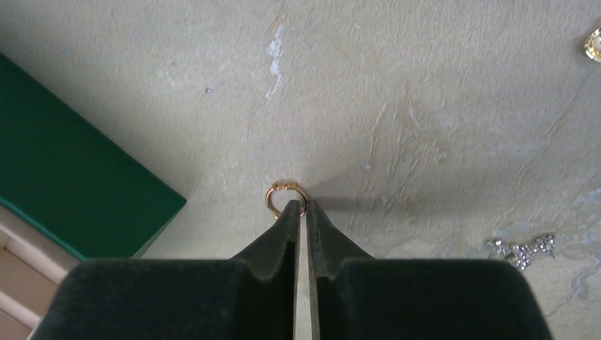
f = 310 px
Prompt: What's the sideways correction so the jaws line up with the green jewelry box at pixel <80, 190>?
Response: Left by 9.4 centimeters.

